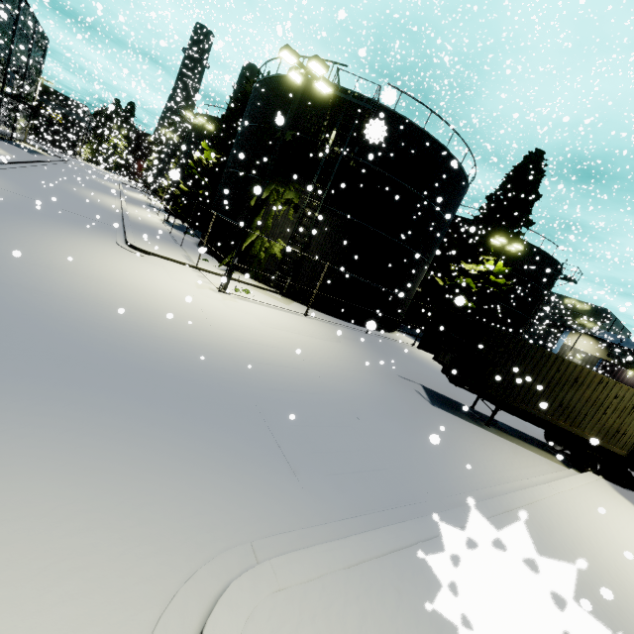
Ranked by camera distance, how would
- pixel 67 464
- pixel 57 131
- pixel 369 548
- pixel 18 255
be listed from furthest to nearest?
pixel 57 131
pixel 18 255
pixel 369 548
pixel 67 464

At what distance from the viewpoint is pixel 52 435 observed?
167 inches

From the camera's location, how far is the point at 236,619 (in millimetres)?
2930

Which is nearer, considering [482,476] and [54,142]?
[482,476]

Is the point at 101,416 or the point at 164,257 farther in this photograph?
the point at 164,257

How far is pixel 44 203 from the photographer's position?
662 inches

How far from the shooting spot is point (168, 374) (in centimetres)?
677

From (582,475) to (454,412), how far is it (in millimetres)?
4536

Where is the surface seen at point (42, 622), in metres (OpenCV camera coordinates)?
(-2.26, 2.51, 2.61)

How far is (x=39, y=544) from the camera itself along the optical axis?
309 centimetres

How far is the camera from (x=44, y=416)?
14.7 feet

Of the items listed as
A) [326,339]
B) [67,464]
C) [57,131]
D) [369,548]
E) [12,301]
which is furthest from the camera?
[57,131]

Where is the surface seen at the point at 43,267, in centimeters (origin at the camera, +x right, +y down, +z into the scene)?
(-792, -142, 916)

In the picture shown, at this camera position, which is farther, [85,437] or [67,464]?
[85,437]

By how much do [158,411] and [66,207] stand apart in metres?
19.0

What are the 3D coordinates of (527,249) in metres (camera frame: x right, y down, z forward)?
(20.22, -6.52, 30.45)

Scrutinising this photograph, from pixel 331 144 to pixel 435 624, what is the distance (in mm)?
19900

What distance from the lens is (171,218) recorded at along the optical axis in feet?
118

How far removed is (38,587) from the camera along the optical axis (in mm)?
2791

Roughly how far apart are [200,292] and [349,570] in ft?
38.5

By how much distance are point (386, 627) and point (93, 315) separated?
8.35m

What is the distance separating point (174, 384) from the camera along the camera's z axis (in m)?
6.52

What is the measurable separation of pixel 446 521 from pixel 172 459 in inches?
186
